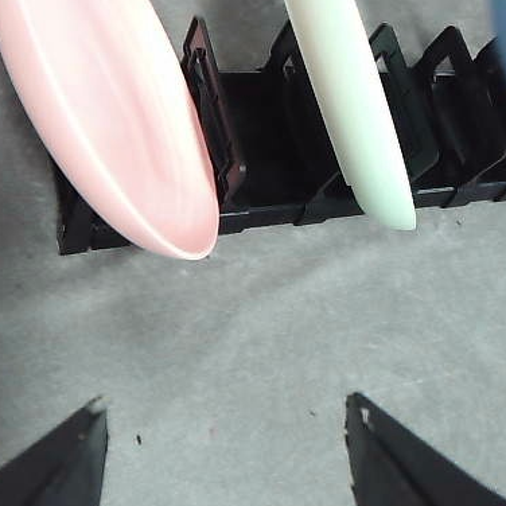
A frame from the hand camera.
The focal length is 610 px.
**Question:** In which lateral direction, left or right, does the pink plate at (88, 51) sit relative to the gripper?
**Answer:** My answer: left.

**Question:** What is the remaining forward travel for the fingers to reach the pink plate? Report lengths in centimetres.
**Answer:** 23.5 centimetres forward.

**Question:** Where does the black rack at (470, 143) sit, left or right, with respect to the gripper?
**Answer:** I'm going with right.

